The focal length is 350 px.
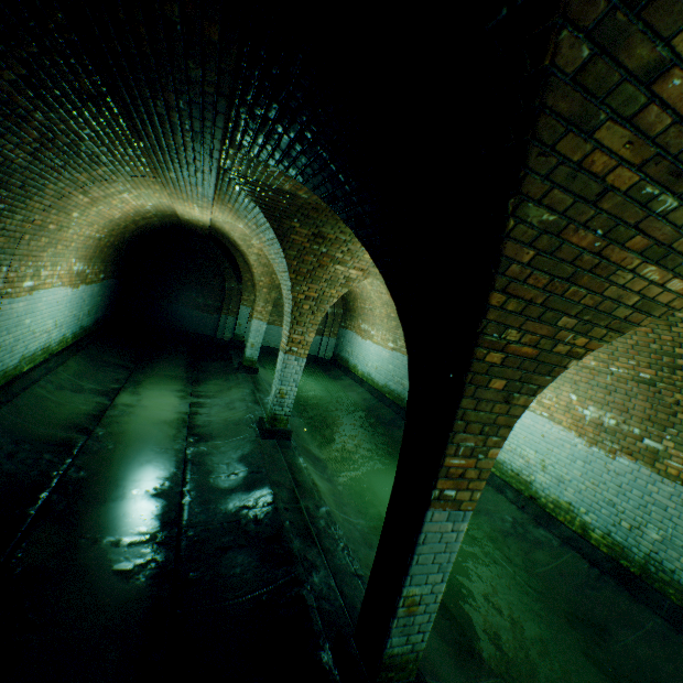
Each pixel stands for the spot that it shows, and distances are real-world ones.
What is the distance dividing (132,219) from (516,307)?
34.8ft

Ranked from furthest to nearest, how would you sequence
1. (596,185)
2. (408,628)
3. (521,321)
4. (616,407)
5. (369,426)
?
(369,426) → (616,407) → (408,628) → (521,321) → (596,185)

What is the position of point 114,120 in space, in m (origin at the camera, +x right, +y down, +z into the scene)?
(-2.32, -2.26, 3.65)

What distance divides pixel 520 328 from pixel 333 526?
4158mm

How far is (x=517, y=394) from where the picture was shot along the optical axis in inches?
99.2

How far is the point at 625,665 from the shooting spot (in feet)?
14.2

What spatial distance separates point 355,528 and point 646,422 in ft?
16.1

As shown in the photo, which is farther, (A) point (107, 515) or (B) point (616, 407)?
(B) point (616, 407)

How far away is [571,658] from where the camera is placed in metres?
4.41

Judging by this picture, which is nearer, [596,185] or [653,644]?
[596,185]

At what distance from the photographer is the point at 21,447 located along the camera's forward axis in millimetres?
5495

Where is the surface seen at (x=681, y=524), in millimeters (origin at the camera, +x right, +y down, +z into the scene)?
(4870, 2628, 4972)

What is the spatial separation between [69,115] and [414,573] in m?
5.13

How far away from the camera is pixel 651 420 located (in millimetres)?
5453

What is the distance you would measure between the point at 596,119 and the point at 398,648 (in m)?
3.63

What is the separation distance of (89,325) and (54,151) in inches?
320

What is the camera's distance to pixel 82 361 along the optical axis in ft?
30.6

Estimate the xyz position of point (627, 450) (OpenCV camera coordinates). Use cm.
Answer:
(470, 178, 572)

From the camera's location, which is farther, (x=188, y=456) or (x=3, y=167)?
(x=188, y=456)

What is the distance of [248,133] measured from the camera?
3094mm

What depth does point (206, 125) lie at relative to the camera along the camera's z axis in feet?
9.70

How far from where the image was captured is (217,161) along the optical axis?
12.7 ft

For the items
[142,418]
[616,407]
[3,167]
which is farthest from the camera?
[142,418]
